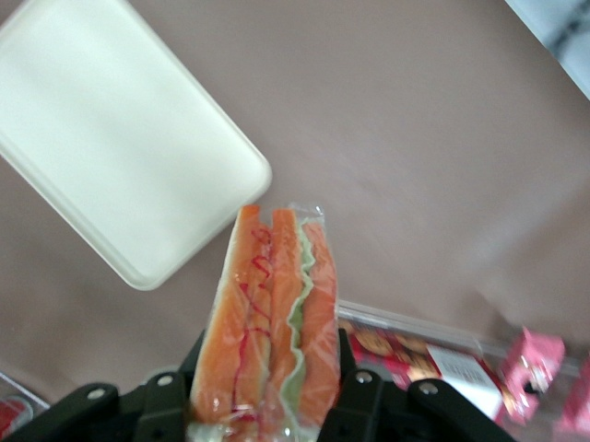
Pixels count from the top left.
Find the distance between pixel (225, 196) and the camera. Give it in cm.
49.8cm
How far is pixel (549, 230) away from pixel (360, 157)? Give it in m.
0.292m
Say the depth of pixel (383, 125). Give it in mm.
486mm
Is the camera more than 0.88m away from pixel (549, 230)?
no
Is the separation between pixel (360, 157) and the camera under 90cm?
yes
